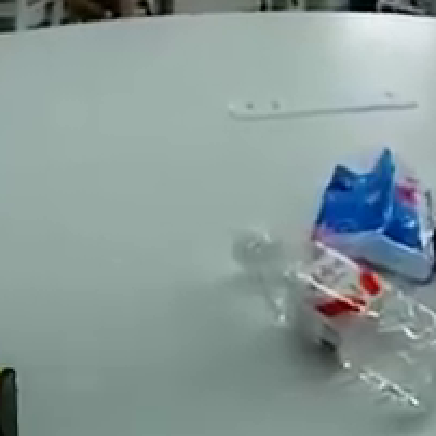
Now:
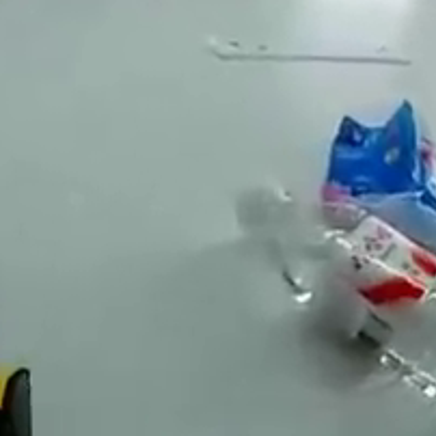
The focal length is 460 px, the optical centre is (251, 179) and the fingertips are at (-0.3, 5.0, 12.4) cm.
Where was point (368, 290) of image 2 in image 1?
[320, 308]
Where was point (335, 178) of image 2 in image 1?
[324, 220]
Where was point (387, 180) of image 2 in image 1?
[365, 219]
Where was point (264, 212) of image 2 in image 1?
[251, 252]
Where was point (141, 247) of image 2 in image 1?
[158, 283]
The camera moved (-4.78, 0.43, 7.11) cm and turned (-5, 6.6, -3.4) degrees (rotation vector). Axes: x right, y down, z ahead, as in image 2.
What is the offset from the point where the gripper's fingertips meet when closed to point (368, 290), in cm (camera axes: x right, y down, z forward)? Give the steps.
Same point in image 1: (320, 308)
Lens distortion: small
Corrected for the turn = (320, 308) rotated by (5, -6.6, 3.4) degrees = (259, 267)
Parallax in x = 259 − 368 = -109 px
Pixels from centre = 259 − 251 = 8 px
Depth = (focal length × move right − pixels from centre × move ahead) ÷ parallax = (460 × (-4.78) − 8 × 7.11) ÷ (-109) = (-2198.8 − 56.88) ÷ (-109) = -2255.68 ÷ (-109) = 20.7 cm
Right of the camera ≈ 5.5 cm
Down from the camera ≈ 5.2 cm
Offset = (right, down, depth) − fingertips = (5.5, 5.2, 20.7) − (-0.3, 5.0, 12.4) = (5.8, 0.2, 8.3) cm
Is that point where the fingertips would close? no
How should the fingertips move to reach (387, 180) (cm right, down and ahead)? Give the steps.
Same point in image 1: (365, 219)
Lens distortion: small
Corrected for the turn = (365, 219) rotated by (5, -6.6, 3.4) degrees = (308, 183)
Parallax in x = 308 − 387 = -79 px
Pixels from centre = 308 − 251 = 57 px
Depth = (focal length × move right − pixels from centre × move ahead) ÷ parallax = (460 × (-4.78) − 57 × 7.11) ÷ (-79) = (-2198.8 − 405.27) ÷ (-79) = -2604.07 ÷ (-79) = 33.0 cm
Right of the camera ≈ 10.1 cm
Down from the camera ≈ 0.1 cm
Offset = (right, down, depth) − fingertips = (10.1, 0.1, 33.0) − (-0.3, 5.0, 12.4) = (10.4, -4.9, 20.6) cm
Is that point where the fingertips would close? no
